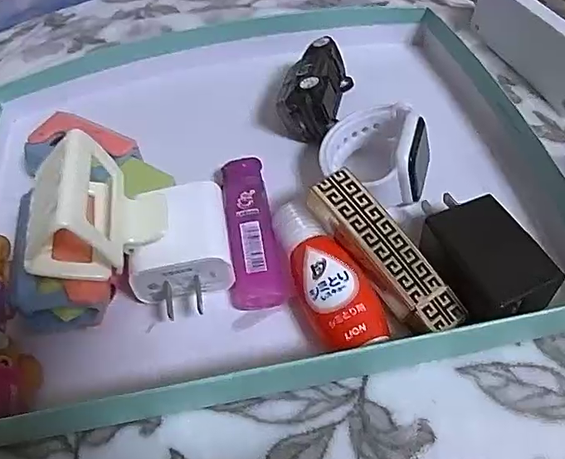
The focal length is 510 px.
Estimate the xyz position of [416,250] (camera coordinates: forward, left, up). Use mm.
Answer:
(201, -54, -7)

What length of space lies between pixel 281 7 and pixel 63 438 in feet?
1.124

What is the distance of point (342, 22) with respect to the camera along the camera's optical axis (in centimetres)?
32.5

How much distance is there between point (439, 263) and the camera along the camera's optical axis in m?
0.206

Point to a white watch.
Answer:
[380, 145]

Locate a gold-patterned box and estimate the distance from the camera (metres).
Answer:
(389, 237), 0.202 metres

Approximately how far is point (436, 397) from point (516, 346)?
0.149 ft

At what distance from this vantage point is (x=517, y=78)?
12.83 inches

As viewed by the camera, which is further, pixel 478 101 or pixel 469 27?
pixel 469 27

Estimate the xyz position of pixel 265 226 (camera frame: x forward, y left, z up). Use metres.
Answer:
(0.225, 0.007, 0.002)

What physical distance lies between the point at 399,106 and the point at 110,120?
16.9cm

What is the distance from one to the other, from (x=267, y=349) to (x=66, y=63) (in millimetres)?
231

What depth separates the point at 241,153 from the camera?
271 millimetres

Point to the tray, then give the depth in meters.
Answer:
(281,374), 0.174 meters

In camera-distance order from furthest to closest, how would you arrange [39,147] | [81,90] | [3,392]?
[81,90] → [39,147] → [3,392]

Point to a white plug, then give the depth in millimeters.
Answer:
[178,253], 198 millimeters

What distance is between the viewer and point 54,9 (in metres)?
0.432

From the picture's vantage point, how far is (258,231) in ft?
0.731

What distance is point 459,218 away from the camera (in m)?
0.205

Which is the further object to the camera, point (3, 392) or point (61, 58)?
point (61, 58)

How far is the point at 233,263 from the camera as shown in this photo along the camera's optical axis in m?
0.214

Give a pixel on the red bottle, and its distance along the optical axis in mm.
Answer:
[335, 286], 193 mm

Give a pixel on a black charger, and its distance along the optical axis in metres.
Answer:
(493, 266), 0.187 metres
